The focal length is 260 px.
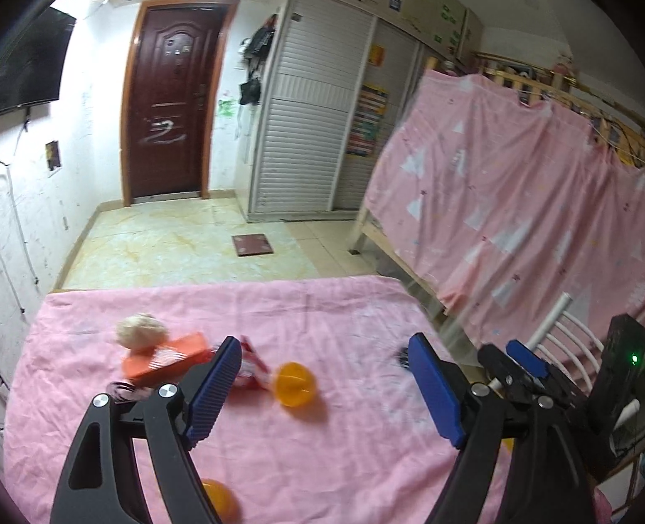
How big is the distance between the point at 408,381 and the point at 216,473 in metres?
0.225

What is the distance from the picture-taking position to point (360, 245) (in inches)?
77.21

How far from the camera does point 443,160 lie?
4.173ft

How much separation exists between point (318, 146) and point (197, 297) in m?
1.935

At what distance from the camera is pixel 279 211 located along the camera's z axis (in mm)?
2168

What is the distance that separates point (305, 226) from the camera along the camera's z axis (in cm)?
221.6

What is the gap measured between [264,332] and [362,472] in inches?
7.27

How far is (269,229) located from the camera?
205.3 cm

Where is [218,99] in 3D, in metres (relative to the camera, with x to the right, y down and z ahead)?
(-0.931, -1.470, 1.823)

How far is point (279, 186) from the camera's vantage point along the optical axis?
6.639 feet

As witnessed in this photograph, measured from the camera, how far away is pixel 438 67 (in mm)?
1256

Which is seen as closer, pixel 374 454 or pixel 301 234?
pixel 374 454

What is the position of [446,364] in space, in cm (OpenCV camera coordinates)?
(4.8, 3.9, 8.5)

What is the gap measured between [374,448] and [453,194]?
1.400 meters

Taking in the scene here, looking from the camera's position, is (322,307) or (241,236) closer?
(322,307)

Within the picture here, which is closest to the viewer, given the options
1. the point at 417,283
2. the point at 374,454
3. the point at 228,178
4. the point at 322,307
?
the point at 374,454

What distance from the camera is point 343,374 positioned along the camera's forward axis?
0.256 meters
